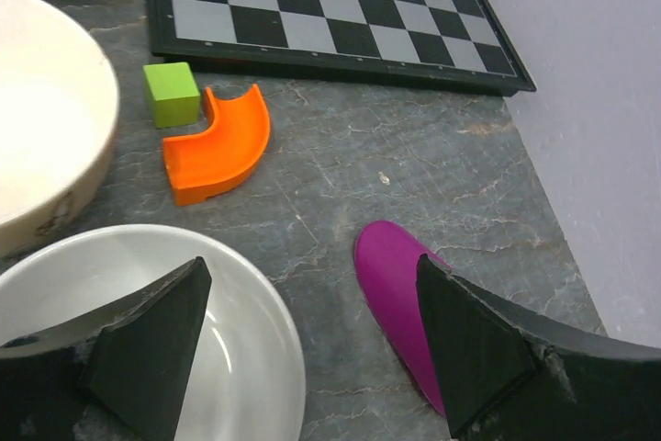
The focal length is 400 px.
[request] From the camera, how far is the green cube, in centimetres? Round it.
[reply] 21cm
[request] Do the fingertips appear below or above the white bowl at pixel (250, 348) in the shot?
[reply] above
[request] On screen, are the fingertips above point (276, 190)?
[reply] no
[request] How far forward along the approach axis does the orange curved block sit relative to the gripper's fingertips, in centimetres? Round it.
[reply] 9cm
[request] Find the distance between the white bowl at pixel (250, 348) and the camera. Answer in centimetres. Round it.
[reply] 17cm
